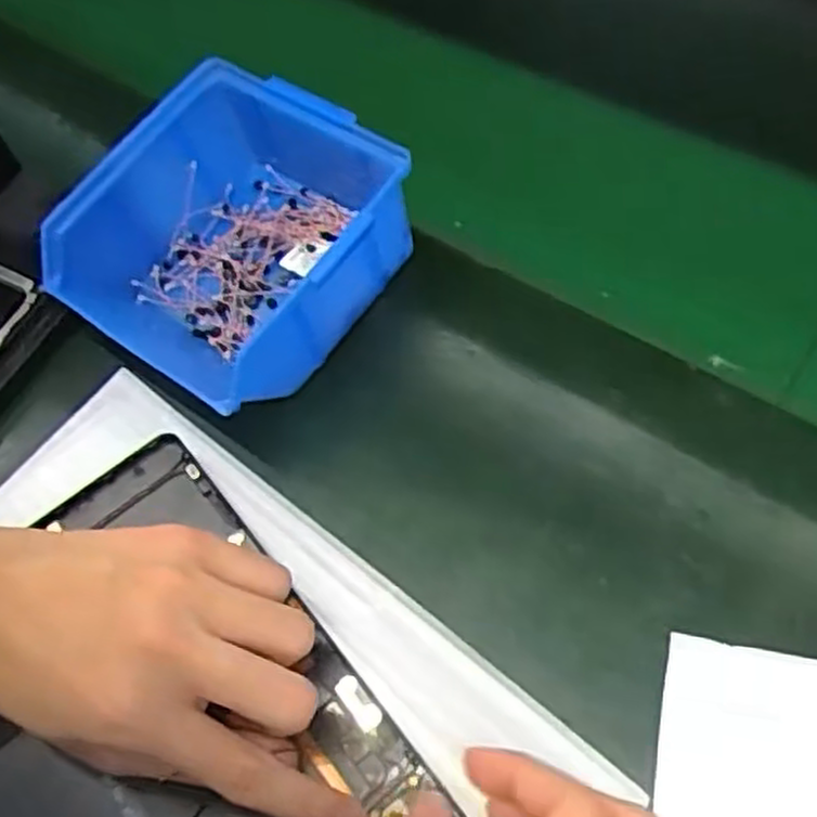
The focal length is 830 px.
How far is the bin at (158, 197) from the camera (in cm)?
37.8
